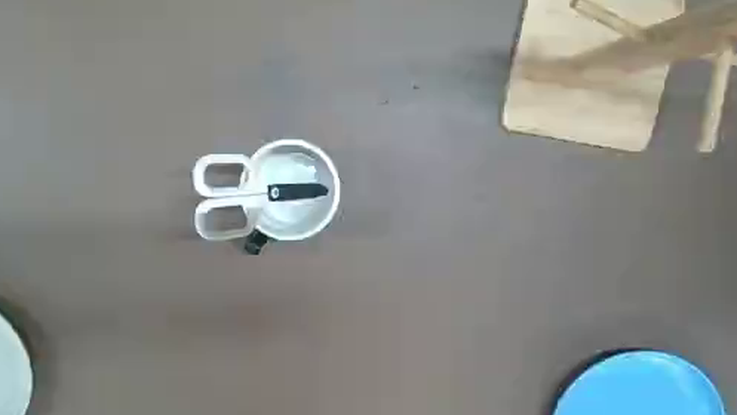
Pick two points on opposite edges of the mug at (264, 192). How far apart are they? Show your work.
Real size ≈ 8.6 cm
Endpoints: (256, 152), (275, 239)
Size in pixels = sqrt((275 - 256)^2 + (239 - 152)^2) = 89 px
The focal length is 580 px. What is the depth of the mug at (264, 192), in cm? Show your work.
Distance from the camera = focal length * real size / size in pixels = 580 * 8.6 / 89 = 56.0 cm
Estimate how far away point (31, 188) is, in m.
0.635
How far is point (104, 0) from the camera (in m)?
0.598
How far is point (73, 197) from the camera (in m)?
0.636
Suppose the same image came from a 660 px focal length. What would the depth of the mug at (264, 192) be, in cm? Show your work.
Distance from the camera = focal length * real size / size in pixels = 660 * 8.6 / 89 = 63.8 cm
